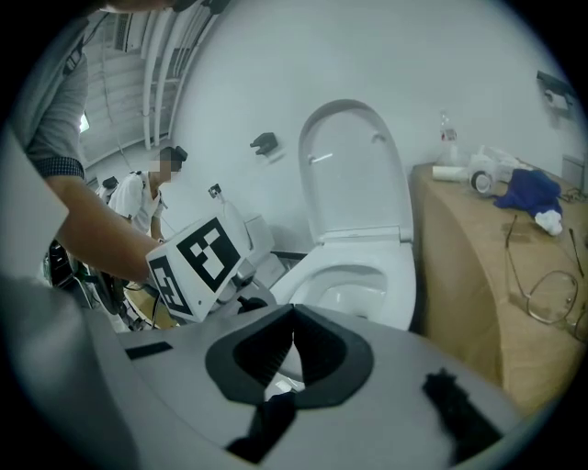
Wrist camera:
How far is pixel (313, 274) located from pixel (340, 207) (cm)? 29.0 cm
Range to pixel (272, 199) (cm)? 117.9 cm
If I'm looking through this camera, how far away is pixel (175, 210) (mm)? 1954 mm
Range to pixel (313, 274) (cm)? 51.2 cm
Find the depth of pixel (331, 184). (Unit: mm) 527 mm
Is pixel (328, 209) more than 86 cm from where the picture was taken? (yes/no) no
